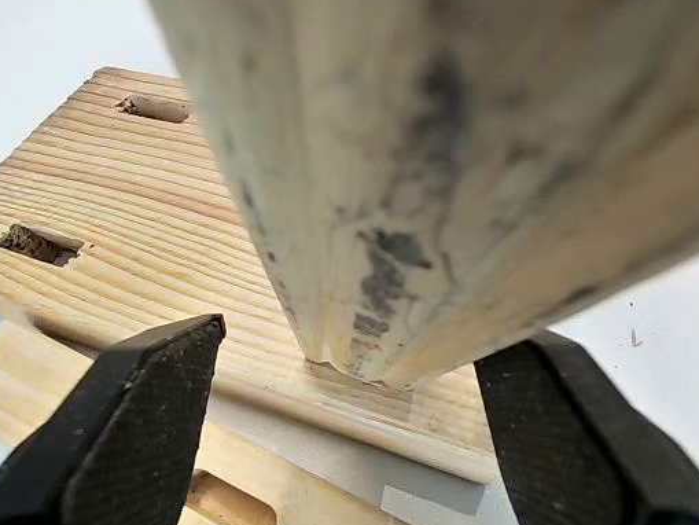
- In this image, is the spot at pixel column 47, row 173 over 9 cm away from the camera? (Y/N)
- Y
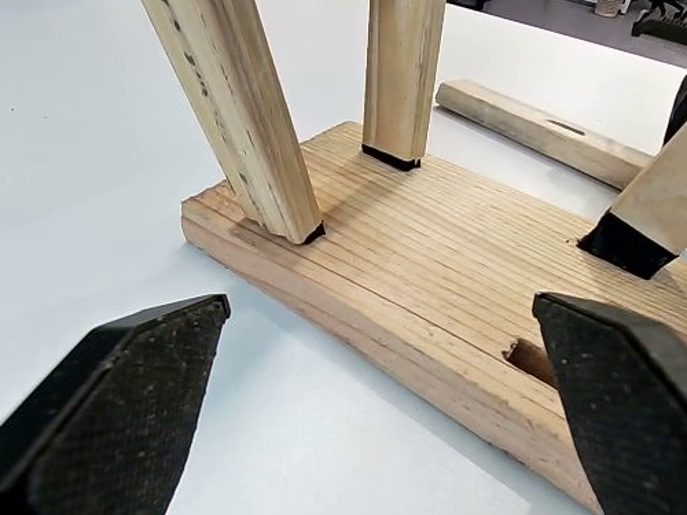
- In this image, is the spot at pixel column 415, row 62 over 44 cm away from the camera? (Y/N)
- N
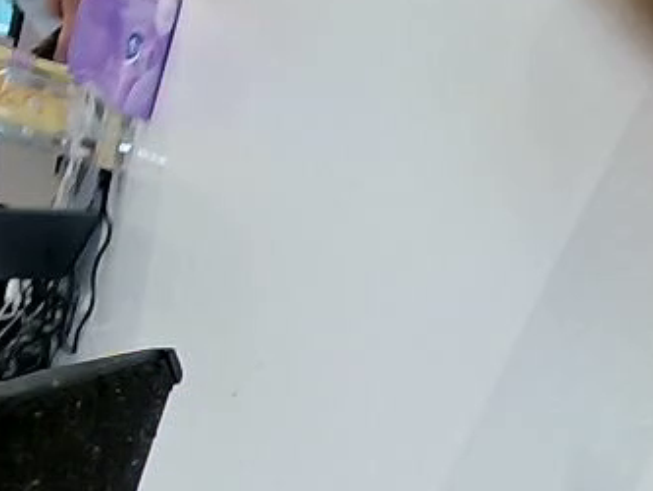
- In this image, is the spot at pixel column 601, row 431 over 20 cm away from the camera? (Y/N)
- N
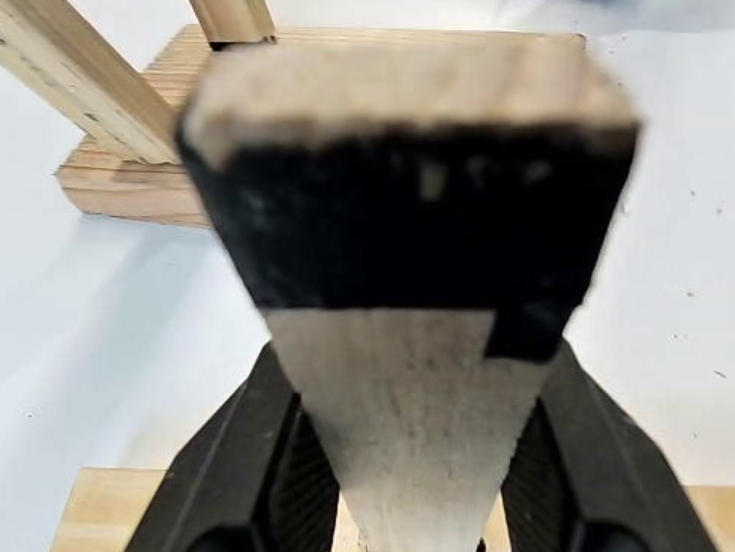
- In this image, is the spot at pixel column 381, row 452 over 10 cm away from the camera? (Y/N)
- N
